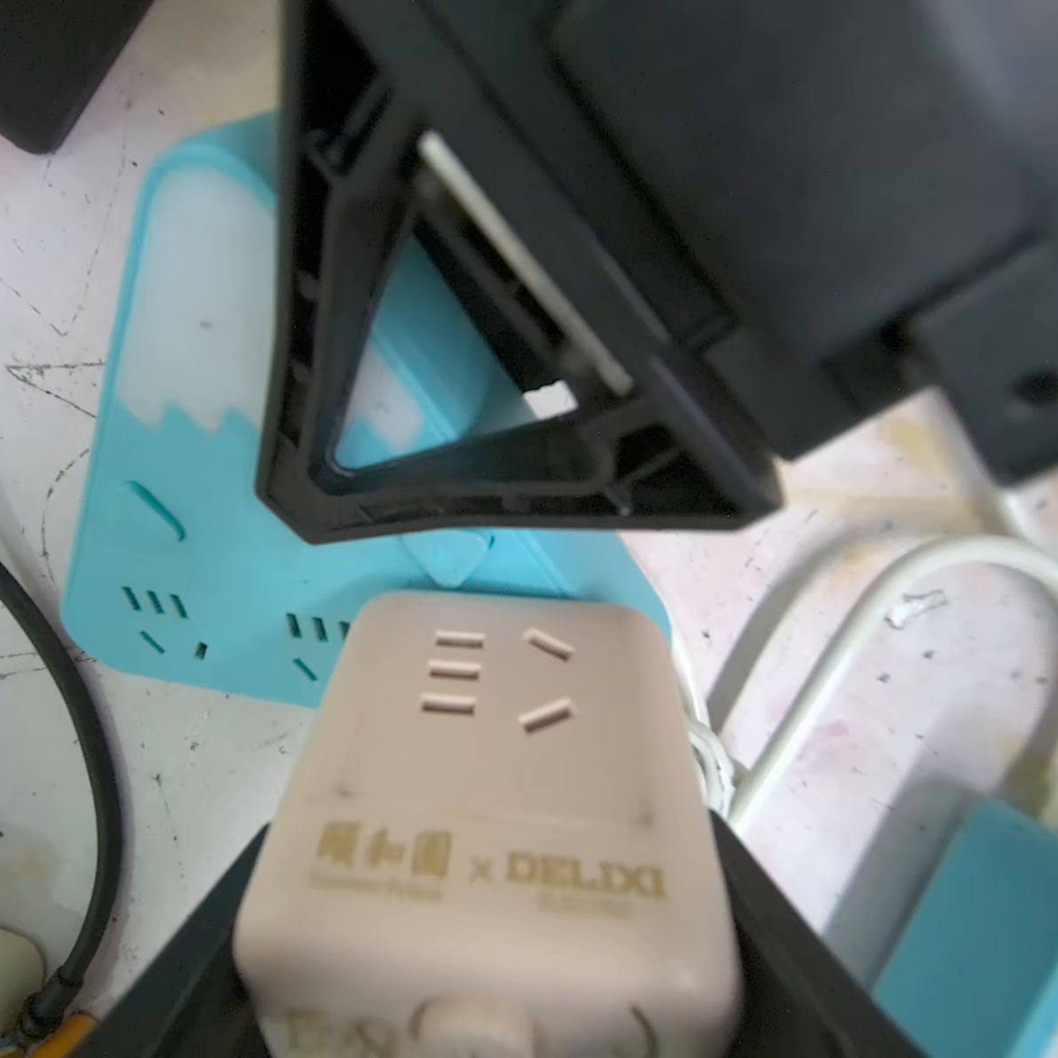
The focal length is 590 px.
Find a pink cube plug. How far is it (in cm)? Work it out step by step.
Position in the image: (475, 778)
Opposite edges: (271, 825), (710, 825)
Size in pixels = 710 - 271 = 439 px
Actual size ~ 5.1 cm
Distance = focal length * actual size / size in pixels = 590 * 5.1 / 439 = 6.9 cm
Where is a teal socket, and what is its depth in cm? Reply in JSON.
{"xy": [219, 541], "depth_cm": 12.5}
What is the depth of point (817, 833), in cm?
18.0
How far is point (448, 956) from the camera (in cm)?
5.8
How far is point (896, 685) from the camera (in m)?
0.180
